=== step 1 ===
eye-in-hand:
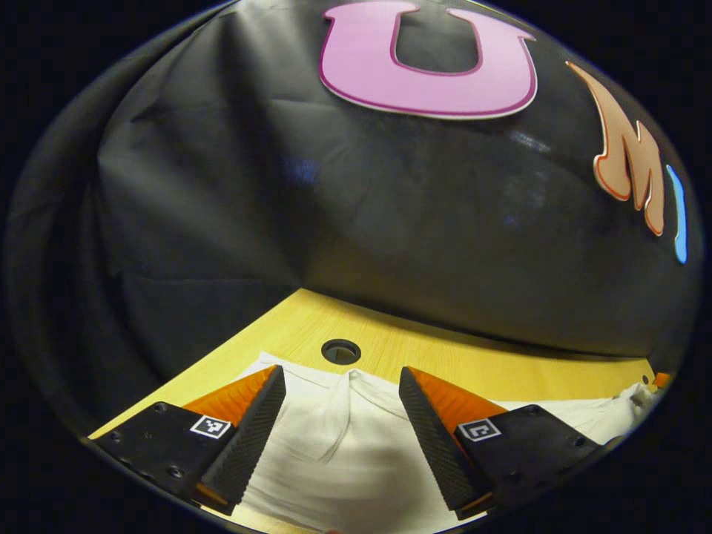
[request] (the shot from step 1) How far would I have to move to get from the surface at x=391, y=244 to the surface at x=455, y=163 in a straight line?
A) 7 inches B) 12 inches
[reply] A
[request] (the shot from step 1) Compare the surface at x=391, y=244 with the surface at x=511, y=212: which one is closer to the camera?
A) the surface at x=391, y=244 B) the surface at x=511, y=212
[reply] B
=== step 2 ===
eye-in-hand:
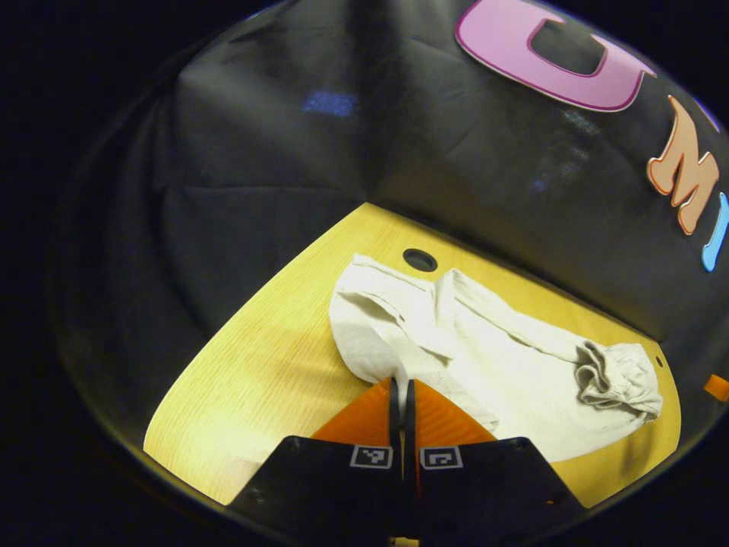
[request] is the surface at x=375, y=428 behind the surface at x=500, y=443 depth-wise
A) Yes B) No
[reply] A
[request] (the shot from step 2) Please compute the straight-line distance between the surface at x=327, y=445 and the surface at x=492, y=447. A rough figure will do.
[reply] 2 inches
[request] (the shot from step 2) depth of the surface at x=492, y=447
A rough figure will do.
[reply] 2 inches
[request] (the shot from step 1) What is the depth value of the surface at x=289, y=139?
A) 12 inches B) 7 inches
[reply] A
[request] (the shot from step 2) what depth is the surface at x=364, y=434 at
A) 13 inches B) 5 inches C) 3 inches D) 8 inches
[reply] C
